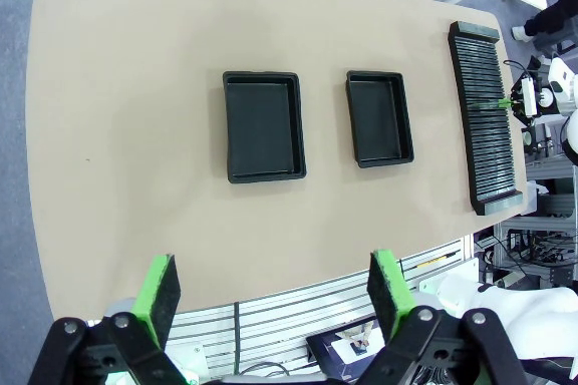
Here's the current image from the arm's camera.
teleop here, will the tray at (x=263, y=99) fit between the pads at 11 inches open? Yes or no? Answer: Yes
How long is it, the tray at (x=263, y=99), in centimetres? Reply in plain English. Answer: Taking its longest dimension, the tray at (x=263, y=99) measures about 18.9 centimetres.
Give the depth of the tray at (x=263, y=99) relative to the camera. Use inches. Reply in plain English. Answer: The distance from the camera to the tray at (x=263, y=99) is 25.5 inches.
